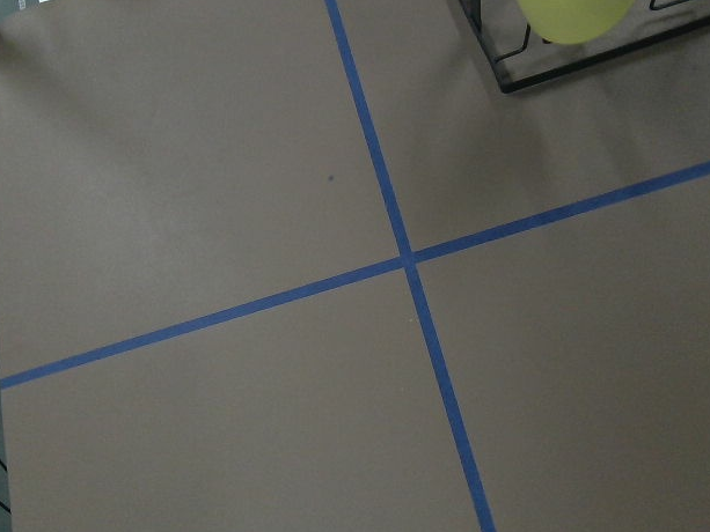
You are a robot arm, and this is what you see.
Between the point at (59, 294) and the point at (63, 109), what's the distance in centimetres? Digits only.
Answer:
19.5
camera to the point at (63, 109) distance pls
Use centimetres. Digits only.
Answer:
55.5
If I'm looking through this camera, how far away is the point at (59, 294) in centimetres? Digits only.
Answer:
51.2
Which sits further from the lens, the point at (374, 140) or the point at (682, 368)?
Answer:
point at (374, 140)
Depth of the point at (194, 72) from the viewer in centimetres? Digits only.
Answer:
52.7
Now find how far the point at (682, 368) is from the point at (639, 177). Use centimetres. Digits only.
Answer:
14.5
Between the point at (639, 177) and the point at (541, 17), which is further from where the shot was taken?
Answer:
point at (639, 177)
